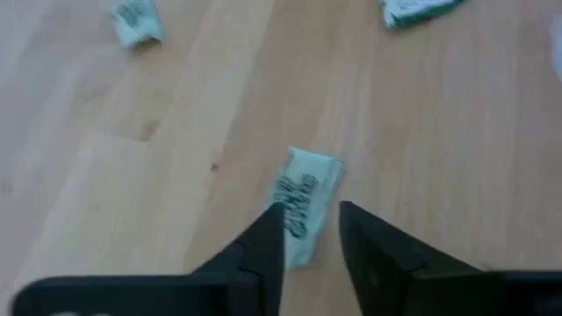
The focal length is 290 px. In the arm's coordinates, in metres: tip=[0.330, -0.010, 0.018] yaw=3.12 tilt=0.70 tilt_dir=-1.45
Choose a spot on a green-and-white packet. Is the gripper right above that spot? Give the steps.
Green-and-white packet: at (303, 187)
Spot straight below the gripper: (312, 221)
Error right in the image ≈ -0.003 m
Error up in the image ≈ 0.016 m
Image right, in the arm's axes = (cos(yaw), sin(yaw)) = (cos(3.12), sin(3.12)) = (-1.000, 0.022)
Image up, in the arm's axes = (-sin(yaw), cos(yaw)) = (-0.022, -1.000)
Move = error right · image right + error up · image up = -0.003 · (-1.000, 0.022) + 0.016 · (-0.022, -1.000) = (0.003, -0.016) m
Goal = tip + move = (0.330, -0.010) + (0.003, -0.016) = (0.333, -0.026) m
Length of the move = √(0.003² + (-0.016)²) = 0.016 m
Lined up (within 0.02 m)? 0.016 < 0.02, so yes
